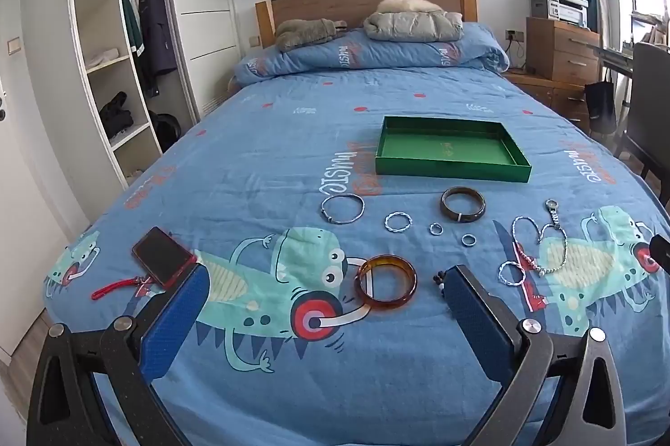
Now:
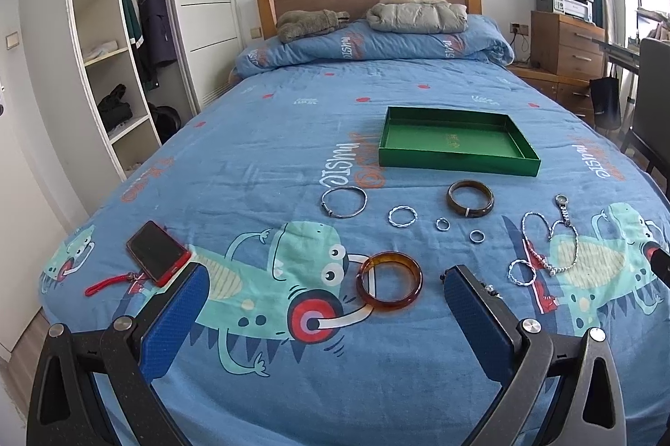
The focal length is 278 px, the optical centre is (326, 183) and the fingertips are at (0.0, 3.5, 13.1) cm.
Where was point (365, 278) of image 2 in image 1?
[362, 279]
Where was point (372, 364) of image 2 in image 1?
[370, 359]
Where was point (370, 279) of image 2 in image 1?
[367, 281]
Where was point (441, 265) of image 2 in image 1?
[435, 267]
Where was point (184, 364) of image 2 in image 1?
[193, 363]
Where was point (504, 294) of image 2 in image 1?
[494, 293]
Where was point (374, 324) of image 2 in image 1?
[372, 322]
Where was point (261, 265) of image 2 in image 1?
[265, 268]
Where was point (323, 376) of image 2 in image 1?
[325, 371]
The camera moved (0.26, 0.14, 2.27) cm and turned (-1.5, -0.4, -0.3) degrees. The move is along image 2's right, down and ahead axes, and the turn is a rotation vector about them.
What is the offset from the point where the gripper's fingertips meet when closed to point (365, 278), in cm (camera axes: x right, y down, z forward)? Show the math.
Same point in image 1: (362, 279)
Lens distortion: small
Without the rotation = (362, 279) rotated by (1.5, 0.4, 0.3) degrees = (363, 271)
Shift in y = 271 - 278 = -7 px, too small to triangulate
Depth by eye ~ 31.0 cm
Right of the camera ~ 4.5 cm
Down from the camera ~ 11.1 cm
From the fingertips = (right, down, depth) - fingertips = (4.5, 11.1, 31.0) - (0.0, 3.5, 13.1) = (4.5, 7.6, 17.9) cm
Between the fingers? no
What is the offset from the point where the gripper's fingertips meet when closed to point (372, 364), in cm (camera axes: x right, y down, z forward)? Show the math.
Same point in image 1: (370, 359)
Lens distortion: noticeable, but triangulation still works here
Without the rotation = (370, 359) rotated by (1.5, 0.4, 0.3) degrees = (370, 349)
Shift in y = 349 - 364 = -15 px
Pixels from centre = 349 - 183 = 166 px
Depth = (focal length * move down - pixels from centre * move ahead) / shift = (278 * 0.14 - 166 * 2.27) / (-15) = (38.92 - 376.82) / (-15) = -337.9 / (-15) = 22.5 cm
Right of the camera ~ 4.4 cm
Down from the camera ~ 17.5 cm
From the fingertips = (right, down, depth) - fingertips = (4.4, 17.5, 22.5) - (0.0, 3.5, 13.1) = (4.4, 14.0, 9.4) cm
Between the fingers? no
